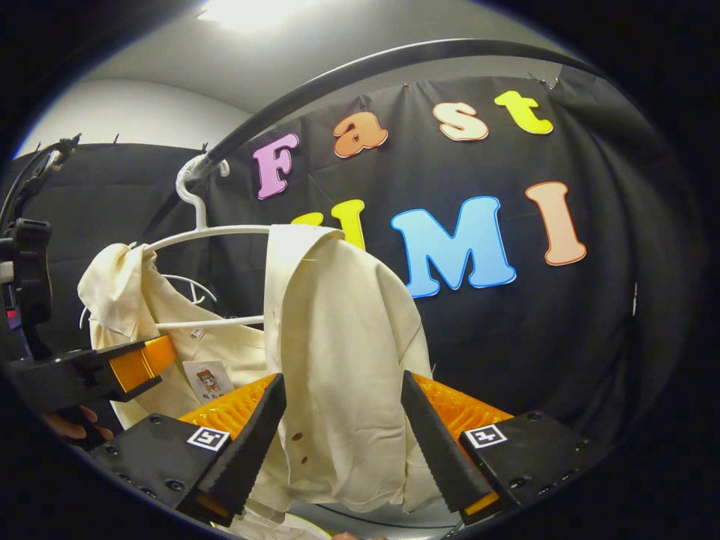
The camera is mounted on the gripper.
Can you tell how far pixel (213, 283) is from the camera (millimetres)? 983 millimetres
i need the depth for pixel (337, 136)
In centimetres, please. 83.3 centimetres
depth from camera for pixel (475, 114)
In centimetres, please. 63.7 centimetres
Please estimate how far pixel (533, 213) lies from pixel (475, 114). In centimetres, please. 47.1 centimetres
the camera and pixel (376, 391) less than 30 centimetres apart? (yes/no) yes
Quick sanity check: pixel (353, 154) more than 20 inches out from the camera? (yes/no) yes
